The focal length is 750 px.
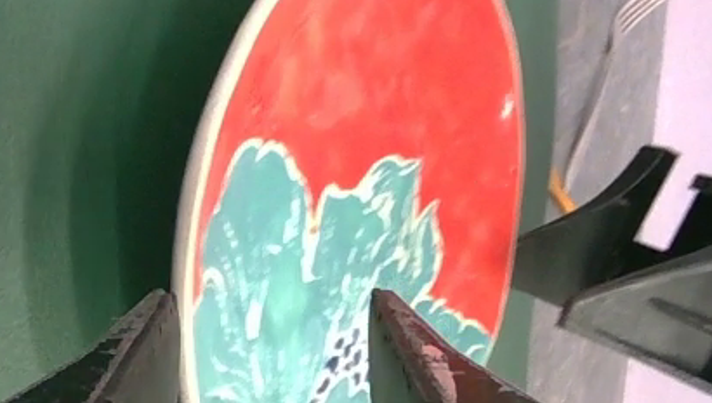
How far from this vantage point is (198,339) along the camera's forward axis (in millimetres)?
180

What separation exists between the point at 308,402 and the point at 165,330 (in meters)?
0.133

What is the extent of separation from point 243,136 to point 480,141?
151 mm

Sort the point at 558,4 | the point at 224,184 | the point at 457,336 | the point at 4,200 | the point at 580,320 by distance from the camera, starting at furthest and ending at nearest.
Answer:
the point at 558,4 → the point at 457,336 → the point at 580,320 → the point at 224,184 → the point at 4,200

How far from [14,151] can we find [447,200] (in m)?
0.195

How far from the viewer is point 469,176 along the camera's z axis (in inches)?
12.69

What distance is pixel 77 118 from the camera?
168mm

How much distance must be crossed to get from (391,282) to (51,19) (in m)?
0.166

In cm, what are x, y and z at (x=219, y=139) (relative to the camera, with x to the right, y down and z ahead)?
(-3.1, -1.4, 17.0)

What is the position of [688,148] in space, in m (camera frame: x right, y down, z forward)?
(0.318, -0.051, 0.757)

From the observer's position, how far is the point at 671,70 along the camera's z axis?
0.755 meters

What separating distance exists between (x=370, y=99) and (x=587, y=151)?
337 millimetres

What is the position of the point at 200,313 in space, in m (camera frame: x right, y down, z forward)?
(-0.038, 0.027, 0.179)

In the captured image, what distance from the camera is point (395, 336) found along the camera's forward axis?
0.383ft

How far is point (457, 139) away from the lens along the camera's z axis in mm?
311

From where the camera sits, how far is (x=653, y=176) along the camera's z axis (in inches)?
16.18

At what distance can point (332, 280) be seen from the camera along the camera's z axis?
9.88 inches

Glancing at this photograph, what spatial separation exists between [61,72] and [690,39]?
706mm

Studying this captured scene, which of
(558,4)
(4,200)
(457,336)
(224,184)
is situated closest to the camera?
(4,200)

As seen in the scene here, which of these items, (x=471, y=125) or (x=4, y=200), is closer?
(x=4, y=200)

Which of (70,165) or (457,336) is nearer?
(70,165)

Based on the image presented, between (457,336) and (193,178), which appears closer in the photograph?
(193,178)

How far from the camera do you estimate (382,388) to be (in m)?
0.122
